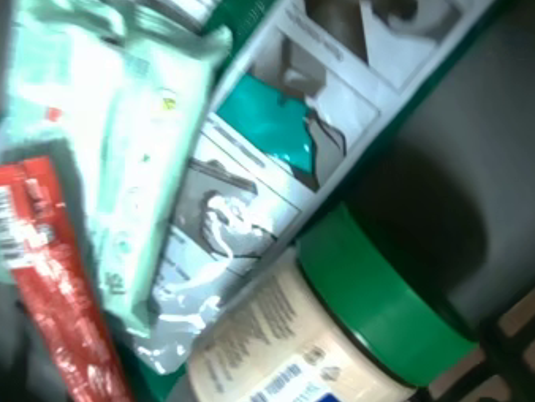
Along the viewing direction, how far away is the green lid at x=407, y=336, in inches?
About 6.0 in.
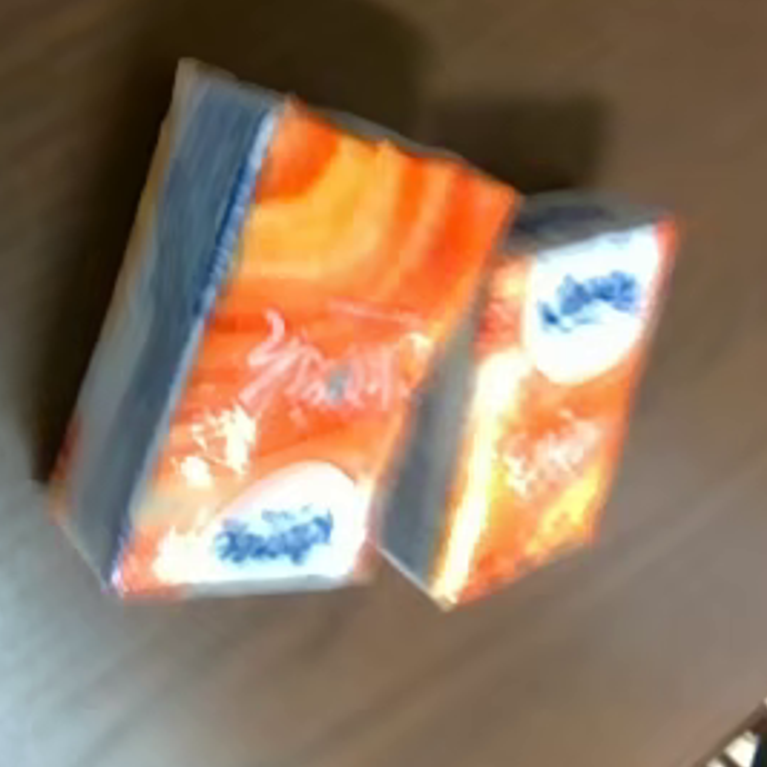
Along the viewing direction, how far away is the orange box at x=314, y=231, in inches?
About 5.0 in.
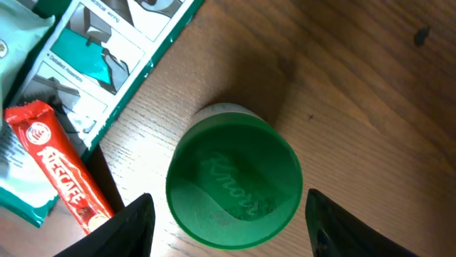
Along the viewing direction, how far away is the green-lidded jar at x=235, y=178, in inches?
About 4.3 in.
